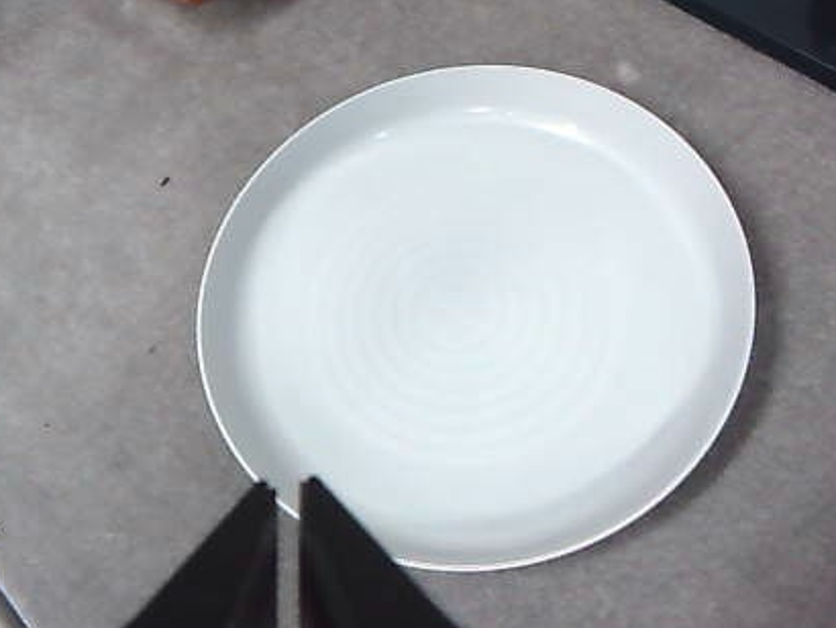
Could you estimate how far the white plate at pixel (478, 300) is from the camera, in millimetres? 326 millimetres
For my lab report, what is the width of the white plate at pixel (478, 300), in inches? 7.2 inches
